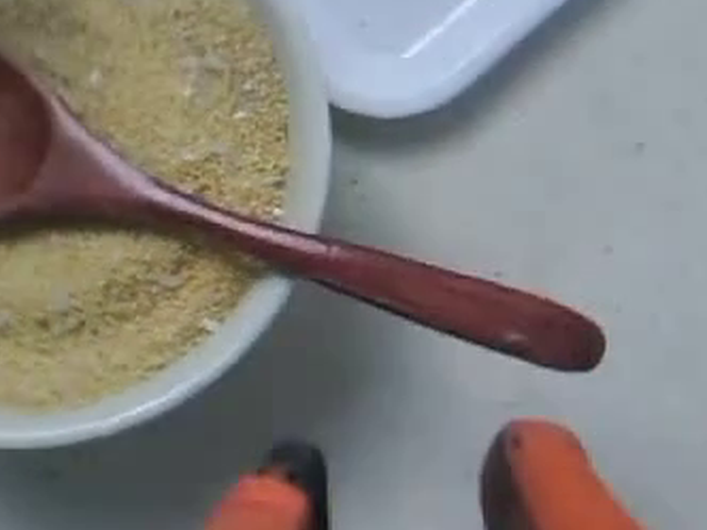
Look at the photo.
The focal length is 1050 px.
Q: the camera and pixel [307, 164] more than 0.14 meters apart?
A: yes
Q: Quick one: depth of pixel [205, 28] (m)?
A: 0.232 meters
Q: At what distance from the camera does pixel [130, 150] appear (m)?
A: 0.233 meters
